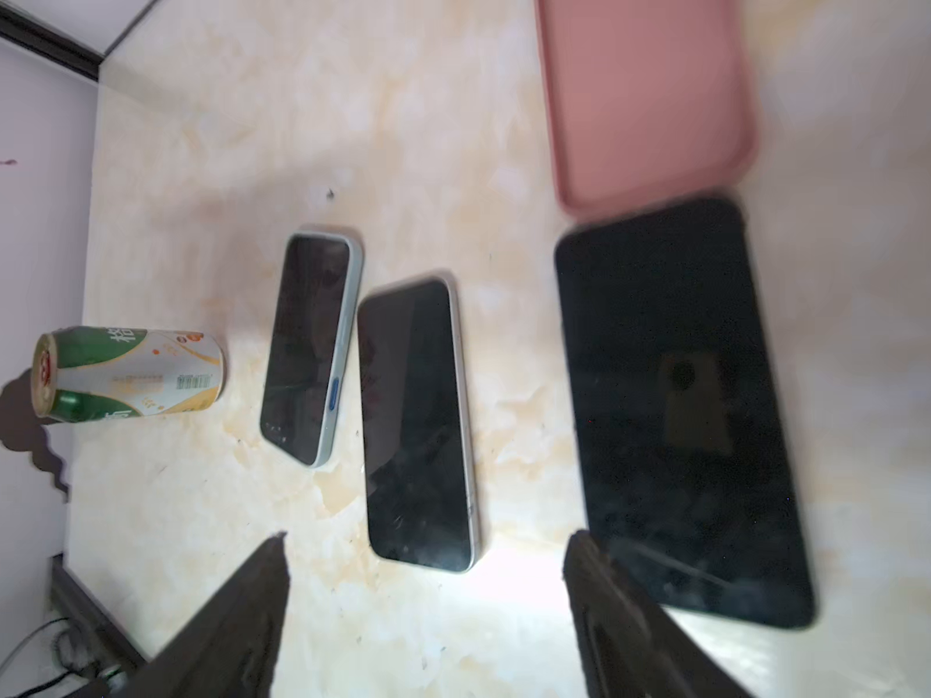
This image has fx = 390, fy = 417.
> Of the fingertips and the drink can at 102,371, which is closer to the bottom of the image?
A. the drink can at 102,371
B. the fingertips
B.
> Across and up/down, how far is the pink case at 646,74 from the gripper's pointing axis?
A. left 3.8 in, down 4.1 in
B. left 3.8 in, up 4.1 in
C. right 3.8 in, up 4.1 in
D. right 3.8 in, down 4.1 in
C.
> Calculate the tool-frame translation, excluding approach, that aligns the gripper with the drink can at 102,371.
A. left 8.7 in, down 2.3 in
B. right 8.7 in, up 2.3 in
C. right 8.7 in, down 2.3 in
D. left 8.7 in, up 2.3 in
A.
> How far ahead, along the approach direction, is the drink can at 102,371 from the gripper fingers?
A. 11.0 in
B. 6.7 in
B.
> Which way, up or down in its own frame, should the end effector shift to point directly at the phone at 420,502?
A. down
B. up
A.
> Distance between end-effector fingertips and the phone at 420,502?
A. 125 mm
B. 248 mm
A.
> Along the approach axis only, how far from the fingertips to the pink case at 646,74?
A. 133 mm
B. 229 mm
A.
